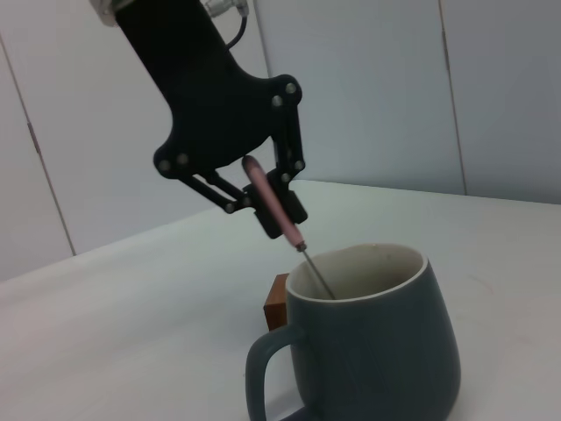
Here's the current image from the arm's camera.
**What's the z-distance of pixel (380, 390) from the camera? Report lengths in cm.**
26.0 cm or so.

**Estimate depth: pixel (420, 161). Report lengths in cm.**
The depth is 74.8 cm.

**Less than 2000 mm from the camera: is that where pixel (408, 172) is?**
yes

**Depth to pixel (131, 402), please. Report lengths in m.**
About 0.381 m from the camera.

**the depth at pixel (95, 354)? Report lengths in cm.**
Close to 46.6 cm.

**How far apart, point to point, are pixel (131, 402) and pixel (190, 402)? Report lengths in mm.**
Approximately 49 mm.

